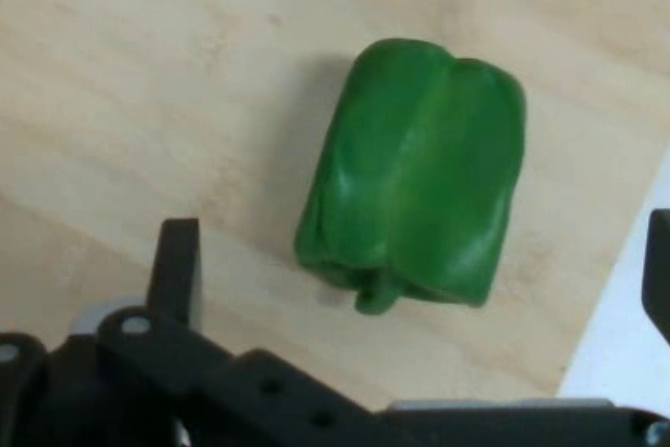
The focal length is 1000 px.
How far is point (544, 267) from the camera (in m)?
0.355
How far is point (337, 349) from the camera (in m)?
0.351
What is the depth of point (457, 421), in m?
0.116
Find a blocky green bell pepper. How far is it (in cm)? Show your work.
Location: (412, 172)
Opposite edges: (377, 314), (455, 57)
Size in the image = √((455 − 377)² + (314 − 57)²) = 269 px
True size ≈ 8.7 cm
Depth = focal length × true size / size in the image = 1000 × 8.7 / 269 = 32.3 cm
